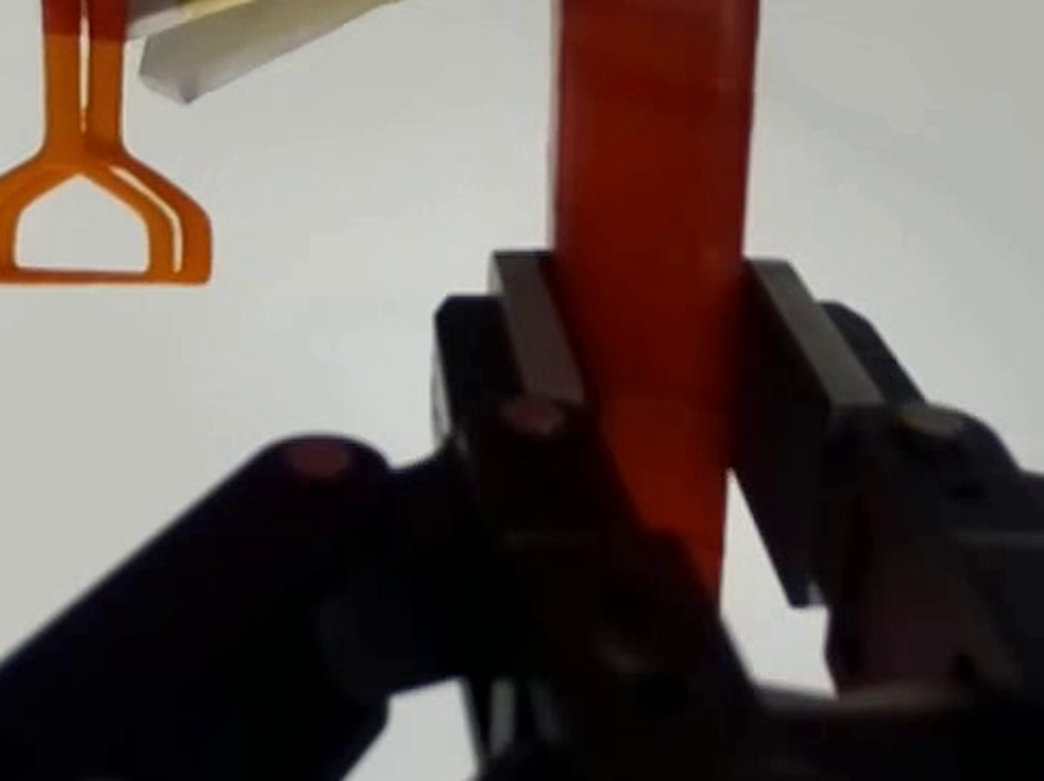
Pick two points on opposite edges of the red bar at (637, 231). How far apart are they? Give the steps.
Physical span ≈ 2.0 cm
Opposite edges: (553, 231), (743, 232)
Apparent span = √((743 - 553)² + (232 - 231)²) = 190 px
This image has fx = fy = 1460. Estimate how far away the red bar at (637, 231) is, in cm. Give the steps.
Distance = focal length · physical span / apparent span = 1460 · 2.0 / 190 = 15.4 cm
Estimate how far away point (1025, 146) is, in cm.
38.2
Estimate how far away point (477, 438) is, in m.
0.12
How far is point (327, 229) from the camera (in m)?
0.40
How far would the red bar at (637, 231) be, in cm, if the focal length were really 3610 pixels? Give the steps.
Distance = focal length · physical span / apparent span = 3610 · 2.0 / 190 = 38.0 cm
